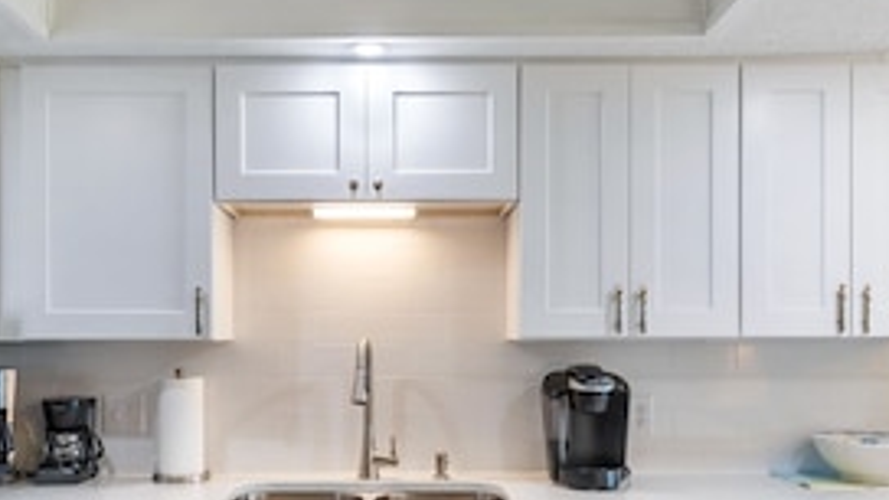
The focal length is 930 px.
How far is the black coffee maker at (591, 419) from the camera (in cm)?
267.2
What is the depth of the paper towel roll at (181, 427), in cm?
277.0
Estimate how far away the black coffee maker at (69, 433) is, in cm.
275.0
